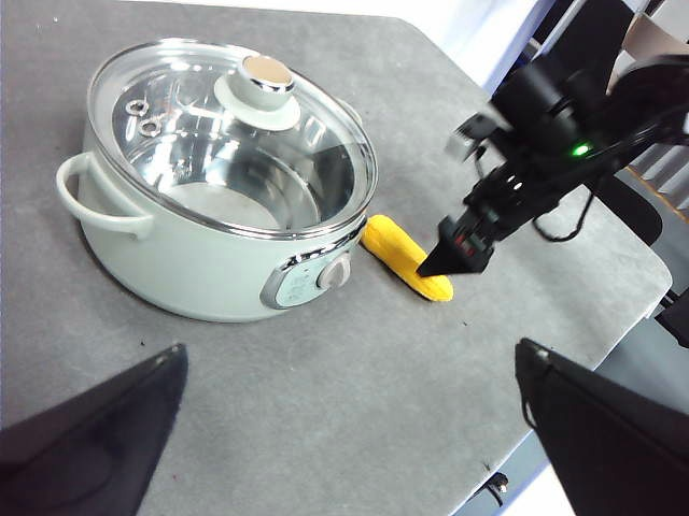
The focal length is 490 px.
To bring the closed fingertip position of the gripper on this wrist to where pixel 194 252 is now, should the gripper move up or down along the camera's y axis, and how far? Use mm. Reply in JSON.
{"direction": "up", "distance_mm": 32}

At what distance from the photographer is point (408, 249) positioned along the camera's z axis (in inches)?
22.07

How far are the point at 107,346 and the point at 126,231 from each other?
115 millimetres

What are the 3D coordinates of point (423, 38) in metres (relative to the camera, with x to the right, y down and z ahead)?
(0.157, -0.485, 1.077)

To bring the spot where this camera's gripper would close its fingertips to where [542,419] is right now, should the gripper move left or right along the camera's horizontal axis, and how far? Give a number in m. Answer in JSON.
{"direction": "right", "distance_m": 0.046}

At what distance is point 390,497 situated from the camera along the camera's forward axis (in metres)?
0.407

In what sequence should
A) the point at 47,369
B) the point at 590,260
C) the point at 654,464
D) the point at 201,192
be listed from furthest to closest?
the point at 590,260, the point at 201,192, the point at 47,369, the point at 654,464

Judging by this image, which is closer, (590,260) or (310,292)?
(310,292)

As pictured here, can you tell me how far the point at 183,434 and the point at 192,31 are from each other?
598 mm

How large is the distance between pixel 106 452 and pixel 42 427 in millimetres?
13

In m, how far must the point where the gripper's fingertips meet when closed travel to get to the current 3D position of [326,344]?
0.352

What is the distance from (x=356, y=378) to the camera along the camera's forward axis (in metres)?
0.467

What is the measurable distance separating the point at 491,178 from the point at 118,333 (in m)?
0.355

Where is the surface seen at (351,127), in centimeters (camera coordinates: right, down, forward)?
(-0.1, -13.2, 49.1)

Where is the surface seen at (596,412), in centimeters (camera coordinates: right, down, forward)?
(4.8, 3.0, 9.7)

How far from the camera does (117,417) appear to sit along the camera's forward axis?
0.321ft

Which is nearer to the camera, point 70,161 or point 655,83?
point 70,161

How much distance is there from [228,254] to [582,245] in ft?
2.086

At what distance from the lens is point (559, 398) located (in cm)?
11.0

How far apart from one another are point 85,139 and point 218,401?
0.739ft

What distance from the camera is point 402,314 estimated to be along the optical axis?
54.3cm

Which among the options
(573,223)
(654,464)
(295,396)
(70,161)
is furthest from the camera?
(573,223)

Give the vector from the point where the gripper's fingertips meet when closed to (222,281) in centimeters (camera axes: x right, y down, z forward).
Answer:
(-9.9, -1.0, 24.0)

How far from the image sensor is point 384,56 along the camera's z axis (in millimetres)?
942

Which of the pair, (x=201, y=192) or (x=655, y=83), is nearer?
(x=655, y=83)

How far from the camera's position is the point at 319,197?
511mm

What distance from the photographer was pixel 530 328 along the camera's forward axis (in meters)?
0.613
